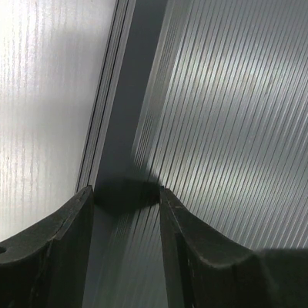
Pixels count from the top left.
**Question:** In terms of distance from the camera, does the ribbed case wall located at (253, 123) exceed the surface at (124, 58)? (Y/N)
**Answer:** Y

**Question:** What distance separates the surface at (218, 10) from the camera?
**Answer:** 14.1 cm

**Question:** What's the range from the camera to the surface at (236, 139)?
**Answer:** 16.1 cm

